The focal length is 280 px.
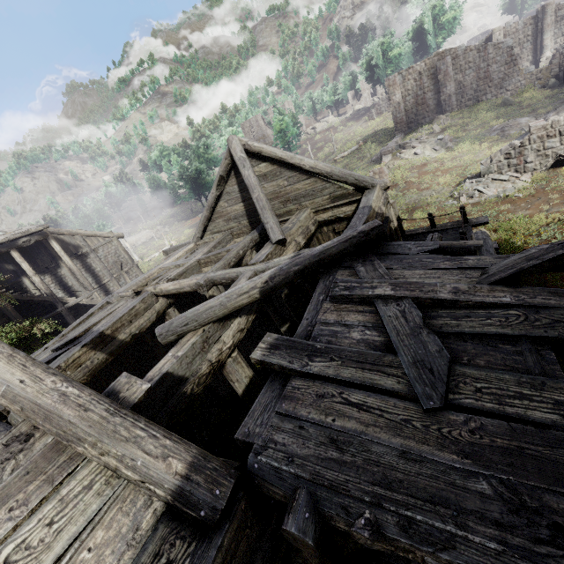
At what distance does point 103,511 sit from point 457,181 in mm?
22887

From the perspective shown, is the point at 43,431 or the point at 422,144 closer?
the point at 43,431

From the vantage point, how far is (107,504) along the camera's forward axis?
2408 mm

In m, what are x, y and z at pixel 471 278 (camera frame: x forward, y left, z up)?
(4.14, -2.79, 0.05)

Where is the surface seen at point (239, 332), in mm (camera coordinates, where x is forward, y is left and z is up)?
(6102, 925, -1096)

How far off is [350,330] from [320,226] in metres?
7.68

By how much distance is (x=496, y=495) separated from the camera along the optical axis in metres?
2.05

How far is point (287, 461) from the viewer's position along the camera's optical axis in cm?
256

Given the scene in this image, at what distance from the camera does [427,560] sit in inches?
77.6

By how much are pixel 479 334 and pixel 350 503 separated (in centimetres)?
231

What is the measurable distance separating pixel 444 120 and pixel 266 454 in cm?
3387

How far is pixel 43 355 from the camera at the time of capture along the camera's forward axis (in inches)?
320

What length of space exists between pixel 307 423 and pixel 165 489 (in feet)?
4.43

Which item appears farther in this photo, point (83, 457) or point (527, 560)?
point (83, 457)

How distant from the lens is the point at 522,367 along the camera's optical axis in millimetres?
2830

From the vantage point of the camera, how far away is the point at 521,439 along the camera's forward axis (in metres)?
2.29

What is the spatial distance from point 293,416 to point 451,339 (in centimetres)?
204

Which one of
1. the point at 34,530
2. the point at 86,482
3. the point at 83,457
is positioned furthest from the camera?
the point at 83,457

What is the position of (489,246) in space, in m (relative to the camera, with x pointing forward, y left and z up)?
(4.89, -3.60, 0.62)

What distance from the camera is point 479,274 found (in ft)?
13.7

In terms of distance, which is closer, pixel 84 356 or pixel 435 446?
pixel 435 446

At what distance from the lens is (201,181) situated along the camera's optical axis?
55.6 metres

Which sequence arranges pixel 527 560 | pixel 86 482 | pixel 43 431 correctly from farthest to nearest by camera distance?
1. pixel 43 431
2. pixel 86 482
3. pixel 527 560
